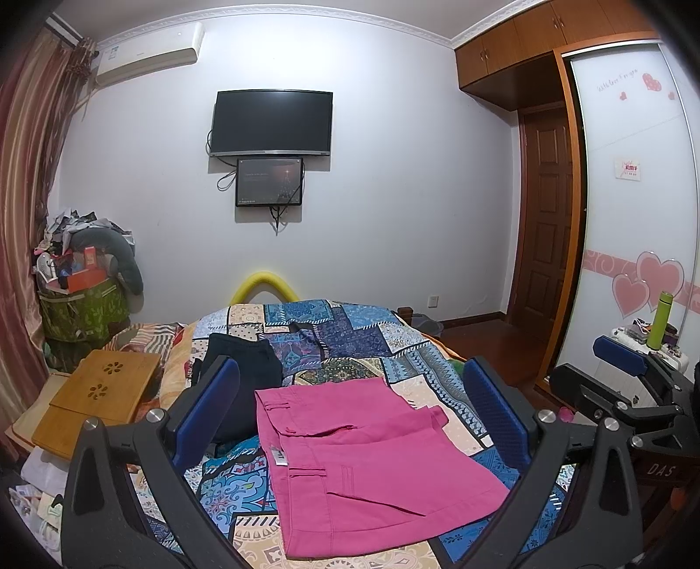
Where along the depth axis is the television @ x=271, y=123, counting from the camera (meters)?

1.348 m

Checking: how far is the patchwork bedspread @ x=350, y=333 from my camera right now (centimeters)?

88.4 cm

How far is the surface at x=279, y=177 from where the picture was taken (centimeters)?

145.2 cm

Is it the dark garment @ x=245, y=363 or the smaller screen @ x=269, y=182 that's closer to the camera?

The dark garment

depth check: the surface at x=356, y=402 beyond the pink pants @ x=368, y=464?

Yes

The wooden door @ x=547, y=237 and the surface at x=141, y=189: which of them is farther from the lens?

The wooden door @ x=547, y=237

